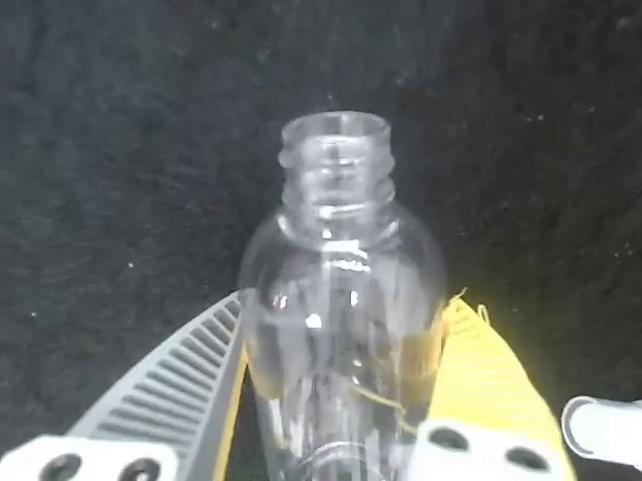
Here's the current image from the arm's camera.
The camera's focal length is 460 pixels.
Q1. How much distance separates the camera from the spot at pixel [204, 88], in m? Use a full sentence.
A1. The camera is separated from the spot at pixel [204, 88] by 0.09 meters.

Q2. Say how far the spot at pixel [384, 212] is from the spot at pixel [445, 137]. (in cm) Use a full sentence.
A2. From the spot at pixel [384, 212] to the spot at pixel [445, 137] it is 2 centimeters.

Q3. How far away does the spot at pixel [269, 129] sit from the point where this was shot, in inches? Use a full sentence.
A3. The z-distance from the camera to the spot at pixel [269, 129] is 4 inches.

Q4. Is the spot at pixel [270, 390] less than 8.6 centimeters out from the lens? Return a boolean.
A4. False

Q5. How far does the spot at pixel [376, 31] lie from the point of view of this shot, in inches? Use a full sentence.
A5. The range from the camera to the spot at pixel [376, 31] is 4 inches.

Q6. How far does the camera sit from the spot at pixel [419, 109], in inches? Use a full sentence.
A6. The spot at pixel [419, 109] lies at roughly 4 inches from the camera.

